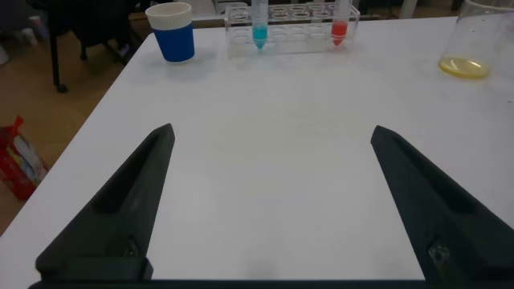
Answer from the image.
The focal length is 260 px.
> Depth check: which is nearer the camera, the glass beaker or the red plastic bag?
The glass beaker.
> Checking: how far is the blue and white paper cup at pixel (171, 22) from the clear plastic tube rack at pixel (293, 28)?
25.9 cm.
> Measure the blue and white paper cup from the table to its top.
9.0 cm.
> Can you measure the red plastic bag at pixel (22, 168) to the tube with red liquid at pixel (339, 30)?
127.1 cm.
